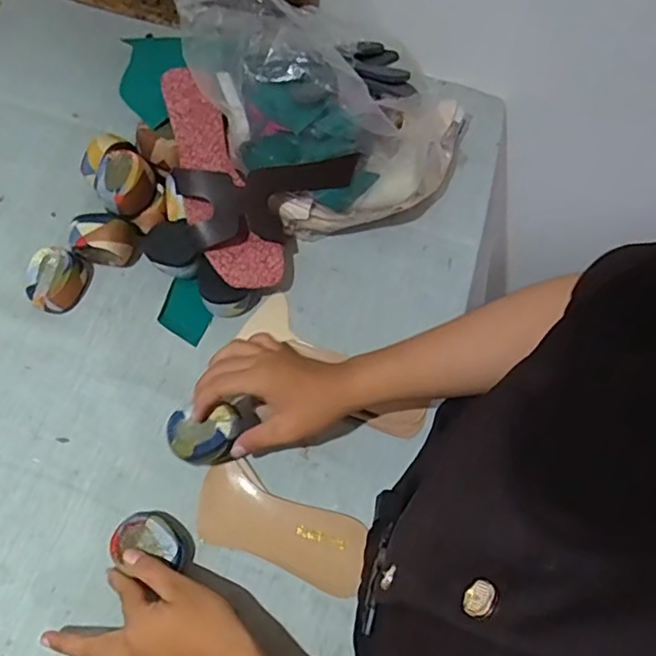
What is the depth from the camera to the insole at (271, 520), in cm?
51.5
